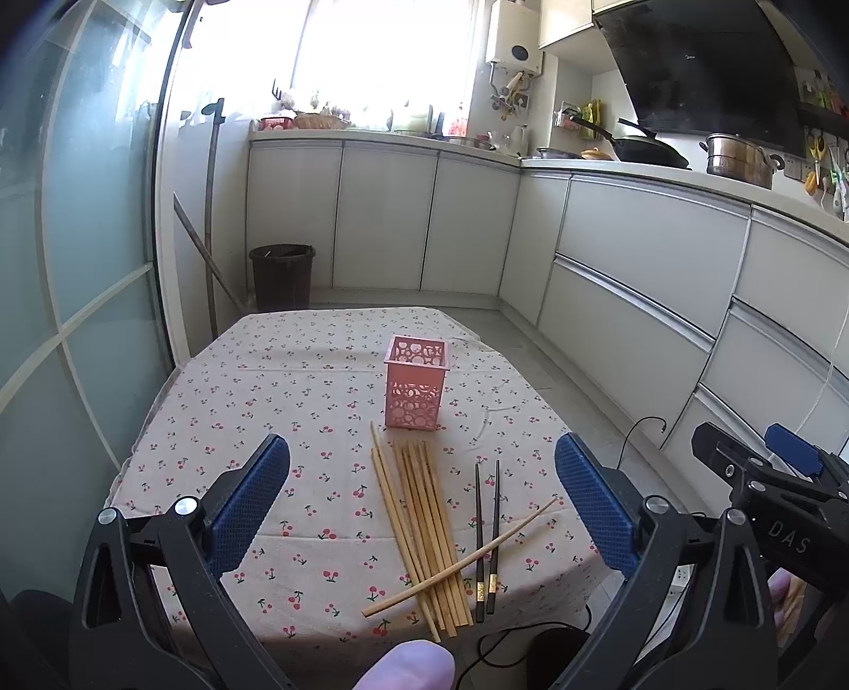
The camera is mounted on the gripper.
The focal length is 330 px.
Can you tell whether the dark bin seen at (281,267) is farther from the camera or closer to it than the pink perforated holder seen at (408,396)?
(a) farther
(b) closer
(a)
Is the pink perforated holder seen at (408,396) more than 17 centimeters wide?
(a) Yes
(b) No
(b)
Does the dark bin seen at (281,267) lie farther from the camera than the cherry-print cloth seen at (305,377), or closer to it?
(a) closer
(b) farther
(b)
